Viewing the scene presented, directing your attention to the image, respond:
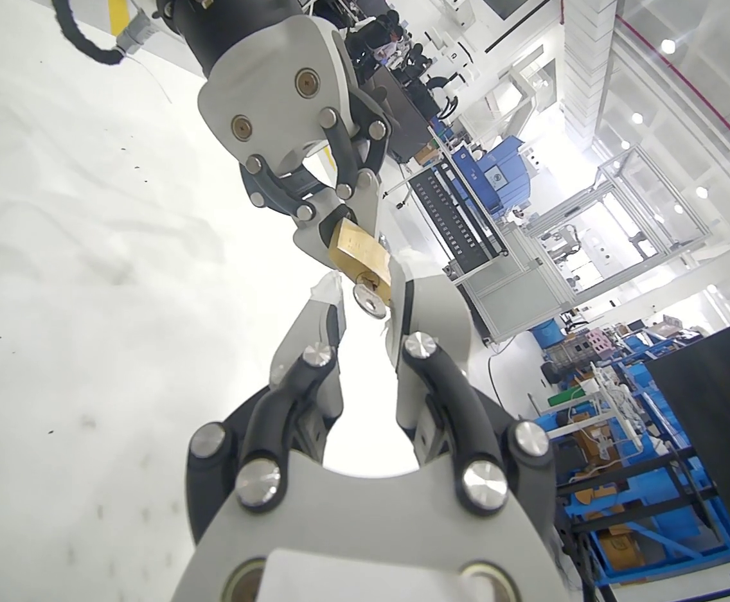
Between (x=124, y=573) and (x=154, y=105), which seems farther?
(x=154, y=105)

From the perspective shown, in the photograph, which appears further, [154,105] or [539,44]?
[539,44]

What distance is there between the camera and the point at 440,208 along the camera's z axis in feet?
8.964

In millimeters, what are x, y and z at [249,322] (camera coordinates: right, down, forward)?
(-113, 21, 302)

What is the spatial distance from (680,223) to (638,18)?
3620 mm

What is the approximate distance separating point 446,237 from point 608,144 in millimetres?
5497

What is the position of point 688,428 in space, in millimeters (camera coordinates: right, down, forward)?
(1681, 670, 1517)

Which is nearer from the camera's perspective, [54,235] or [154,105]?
[54,235]

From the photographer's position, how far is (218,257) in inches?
12.17

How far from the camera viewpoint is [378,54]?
12.871 feet

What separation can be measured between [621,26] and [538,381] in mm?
5355

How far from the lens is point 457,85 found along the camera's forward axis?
389.5 centimetres

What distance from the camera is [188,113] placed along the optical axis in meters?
0.372

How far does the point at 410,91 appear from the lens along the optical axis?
3.816 m

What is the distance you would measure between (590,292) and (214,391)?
10.251ft

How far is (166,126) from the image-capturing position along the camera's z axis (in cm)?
33.5

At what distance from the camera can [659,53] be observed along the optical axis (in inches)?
142.68
